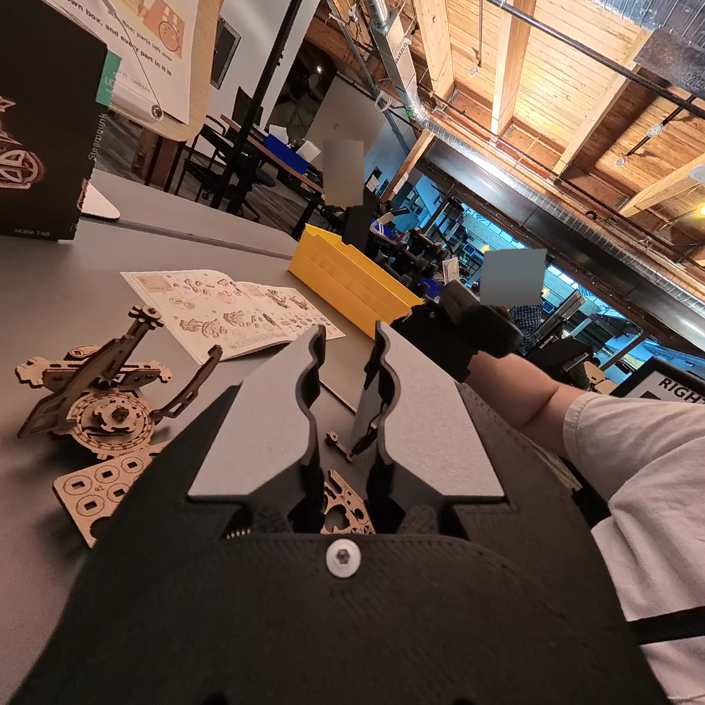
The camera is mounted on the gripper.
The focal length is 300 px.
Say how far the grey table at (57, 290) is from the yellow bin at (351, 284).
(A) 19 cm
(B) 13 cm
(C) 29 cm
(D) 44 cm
(D)

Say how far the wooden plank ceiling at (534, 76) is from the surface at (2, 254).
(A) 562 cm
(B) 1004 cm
(A)

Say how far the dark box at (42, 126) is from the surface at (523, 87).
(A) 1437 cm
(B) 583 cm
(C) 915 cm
(B)

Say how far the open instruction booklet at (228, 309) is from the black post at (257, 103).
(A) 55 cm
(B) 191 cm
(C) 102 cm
(B)

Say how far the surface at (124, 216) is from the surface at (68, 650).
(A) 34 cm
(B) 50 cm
(B)

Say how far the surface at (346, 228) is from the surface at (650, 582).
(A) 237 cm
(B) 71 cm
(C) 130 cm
(C)

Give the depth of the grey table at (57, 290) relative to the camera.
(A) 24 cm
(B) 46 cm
(A)

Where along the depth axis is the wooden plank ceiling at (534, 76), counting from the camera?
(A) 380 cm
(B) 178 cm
(A)

